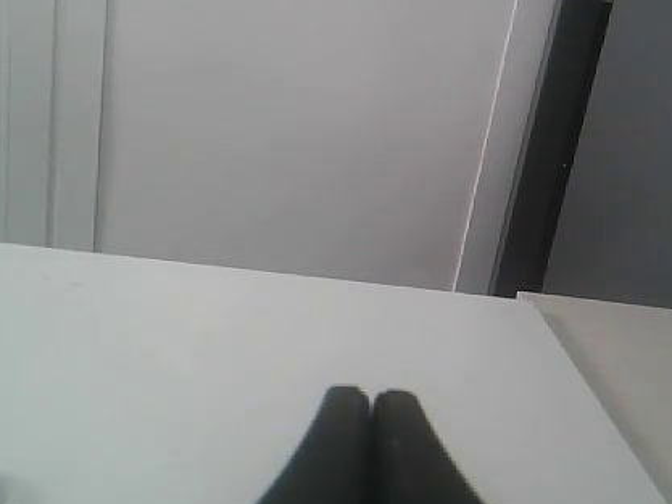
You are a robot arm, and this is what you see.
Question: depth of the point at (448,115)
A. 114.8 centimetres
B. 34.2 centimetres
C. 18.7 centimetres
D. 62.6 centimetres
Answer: A

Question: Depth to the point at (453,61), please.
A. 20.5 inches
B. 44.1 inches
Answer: B

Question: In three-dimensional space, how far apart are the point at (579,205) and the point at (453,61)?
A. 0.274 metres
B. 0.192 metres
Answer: A

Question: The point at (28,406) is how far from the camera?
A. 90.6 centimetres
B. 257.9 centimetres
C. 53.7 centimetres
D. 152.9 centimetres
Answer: C

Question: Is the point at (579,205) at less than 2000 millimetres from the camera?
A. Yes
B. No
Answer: A

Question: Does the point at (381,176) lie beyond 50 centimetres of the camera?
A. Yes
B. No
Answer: A

